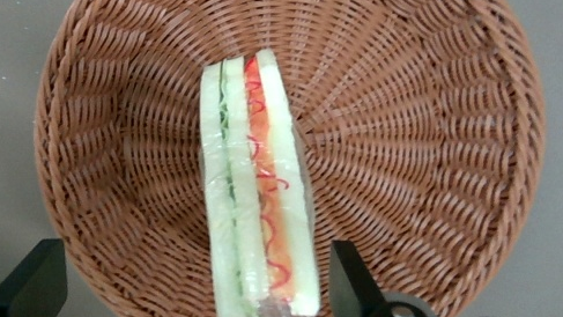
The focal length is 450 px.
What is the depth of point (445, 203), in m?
0.294
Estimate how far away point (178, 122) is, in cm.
29.6
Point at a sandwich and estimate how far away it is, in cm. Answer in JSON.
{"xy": [256, 203], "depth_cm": 21.9}
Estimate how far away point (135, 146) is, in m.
0.303
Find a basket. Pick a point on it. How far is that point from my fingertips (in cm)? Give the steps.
Where the fingertips would meet: pixel (201, 247), depth ≈ 16.3 cm
Basket: pixel (91, 109), depth ≈ 28.0 cm
Ahead = object depth - fingertip depth = 28.0 - 16.3 = 11.7 cm
Right of the fingertips ≈ -7.7 cm
Down from the fingertips ≈ -4.9 cm
Total distance = sqrt(ahead^2 + right^2 + down^2) = sqrt(11.7^2 + (-7.7)^2 + (-4.9)^2) = 14.8 cm
